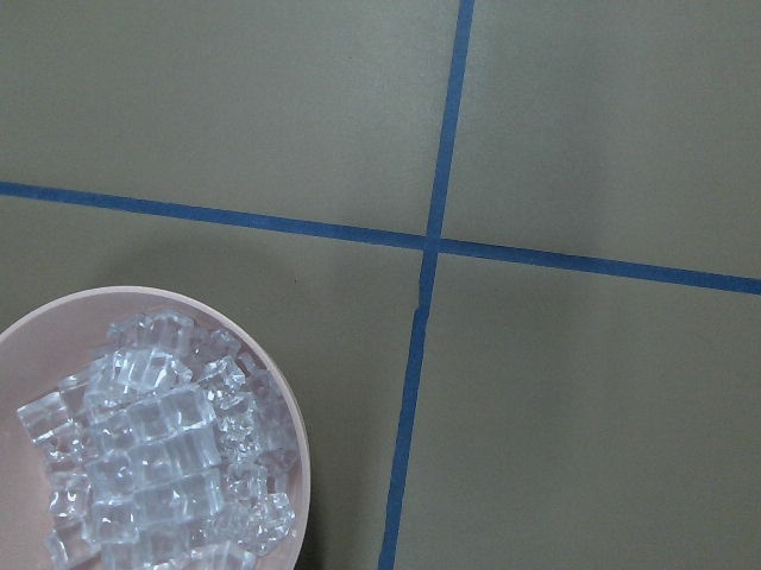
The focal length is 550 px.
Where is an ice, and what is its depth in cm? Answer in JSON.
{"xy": [114, 525], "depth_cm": 31.8}
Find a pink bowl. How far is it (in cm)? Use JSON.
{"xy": [45, 347], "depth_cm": 31.8}
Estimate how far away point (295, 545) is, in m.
0.276
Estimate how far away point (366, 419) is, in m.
0.369
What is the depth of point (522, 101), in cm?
38.2
